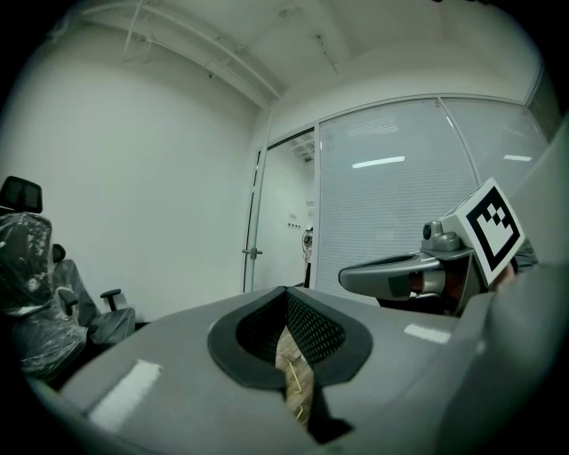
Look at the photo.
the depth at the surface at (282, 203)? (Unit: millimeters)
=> About 1317 mm from the camera.
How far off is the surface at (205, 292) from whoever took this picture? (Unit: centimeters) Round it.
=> About 128 cm.
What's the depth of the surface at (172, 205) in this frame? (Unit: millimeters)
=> The surface at (172, 205) sits about 1065 mm away.
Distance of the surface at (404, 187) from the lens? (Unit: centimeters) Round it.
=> The depth is 67 cm.
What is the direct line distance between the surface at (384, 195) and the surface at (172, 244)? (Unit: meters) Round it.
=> 1.80 m or so.
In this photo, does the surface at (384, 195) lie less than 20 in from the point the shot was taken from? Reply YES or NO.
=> NO.
